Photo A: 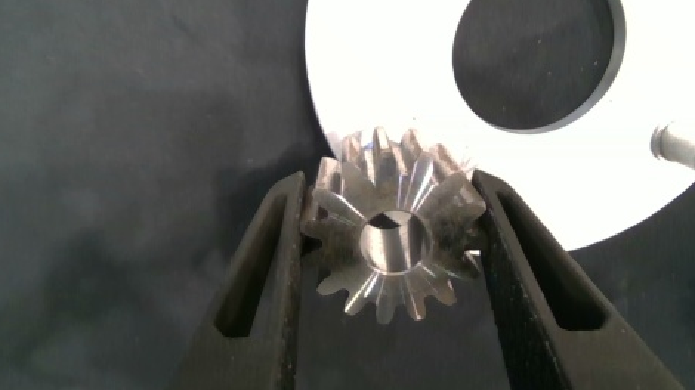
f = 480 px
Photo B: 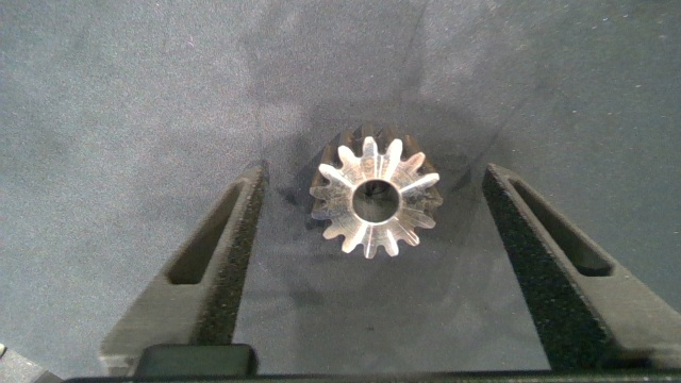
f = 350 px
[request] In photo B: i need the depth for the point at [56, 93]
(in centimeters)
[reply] 12.2 centimeters
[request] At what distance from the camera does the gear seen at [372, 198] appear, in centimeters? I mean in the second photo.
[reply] 11.6 centimeters
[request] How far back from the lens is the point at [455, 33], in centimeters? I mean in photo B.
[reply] 11.2 centimeters
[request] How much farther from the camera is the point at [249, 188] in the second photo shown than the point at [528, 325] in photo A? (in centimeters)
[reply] 2.9 centimeters
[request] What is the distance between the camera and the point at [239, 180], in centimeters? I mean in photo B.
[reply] 11.4 centimeters
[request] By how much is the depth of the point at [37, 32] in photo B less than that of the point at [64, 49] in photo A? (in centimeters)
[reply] 3.8 centimeters
